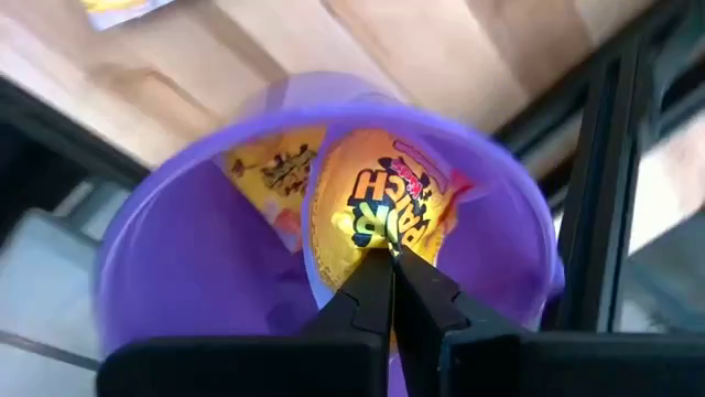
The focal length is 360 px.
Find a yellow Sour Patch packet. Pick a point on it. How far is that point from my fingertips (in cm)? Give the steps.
Where the fingertips would meet: pixel (394, 260), depth: about 10.9 cm
Yellow Sour Patch packet: pixel (386, 194), depth: about 9.8 cm
Forward = object depth - fingertip depth = 9.8 - 10.9 = -1.1 cm
Right of the fingertips: about -0.3 cm
Down from the fingertips: about -2.0 cm
Total distance = sqrt(forward^2 + right^2 + down^2) = sqrt((-1.1)^2 + (-0.3)^2 + (-2.0)^2) = 2.3 cm
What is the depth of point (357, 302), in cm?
6.9
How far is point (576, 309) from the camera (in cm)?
12.7
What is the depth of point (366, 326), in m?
0.06
